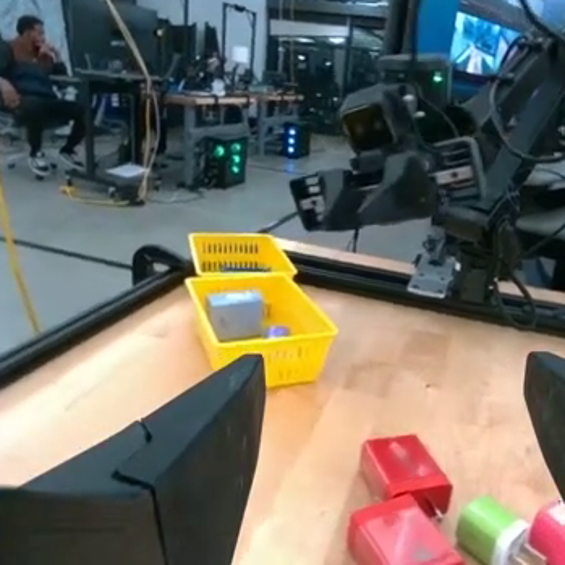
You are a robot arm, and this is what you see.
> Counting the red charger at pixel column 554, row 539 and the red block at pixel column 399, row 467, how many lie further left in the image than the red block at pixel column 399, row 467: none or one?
none
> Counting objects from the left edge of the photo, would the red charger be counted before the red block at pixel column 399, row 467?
no
